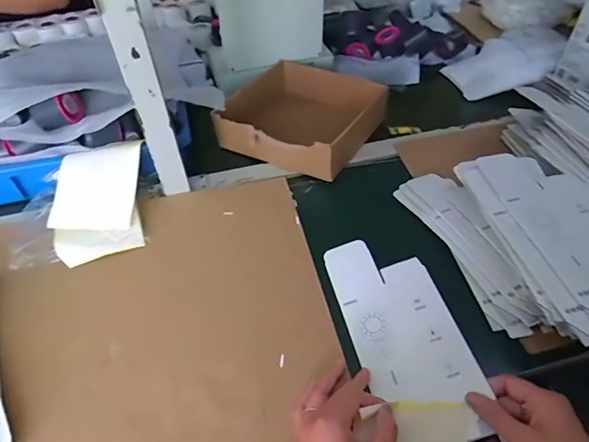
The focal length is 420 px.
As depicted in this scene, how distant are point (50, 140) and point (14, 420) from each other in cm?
38.8

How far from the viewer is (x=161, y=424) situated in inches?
17.78

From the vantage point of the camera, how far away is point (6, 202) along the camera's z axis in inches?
27.06

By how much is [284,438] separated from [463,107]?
735mm

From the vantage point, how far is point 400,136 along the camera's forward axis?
2.541 ft

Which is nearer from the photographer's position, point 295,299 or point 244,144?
point 295,299

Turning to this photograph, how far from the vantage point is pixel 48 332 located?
0.520 metres

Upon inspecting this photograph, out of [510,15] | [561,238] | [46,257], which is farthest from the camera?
[510,15]

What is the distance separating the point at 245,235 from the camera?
0.619 meters

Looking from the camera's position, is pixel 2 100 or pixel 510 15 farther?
pixel 510 15

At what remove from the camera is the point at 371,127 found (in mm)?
771

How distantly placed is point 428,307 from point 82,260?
18.62 inches

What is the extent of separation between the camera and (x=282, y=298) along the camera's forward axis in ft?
1.792

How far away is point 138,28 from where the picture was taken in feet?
1.621

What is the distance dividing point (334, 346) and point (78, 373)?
29.7 centimetres

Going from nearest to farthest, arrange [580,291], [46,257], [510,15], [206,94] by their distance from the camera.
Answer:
[580,291], [46,257], [206,94], [510,15]

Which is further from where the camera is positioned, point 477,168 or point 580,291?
point 477,168

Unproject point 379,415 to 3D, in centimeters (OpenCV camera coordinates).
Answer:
(8.2, 18.7, 40.6)

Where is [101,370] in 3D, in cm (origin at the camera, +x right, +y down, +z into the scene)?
(-22.3, 17.1, 48.9)

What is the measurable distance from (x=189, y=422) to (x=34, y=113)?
20.33 inches

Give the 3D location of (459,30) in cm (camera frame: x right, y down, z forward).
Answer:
(40.4, -46.7, 101.6)

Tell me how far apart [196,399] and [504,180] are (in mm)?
483

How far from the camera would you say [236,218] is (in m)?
0.643
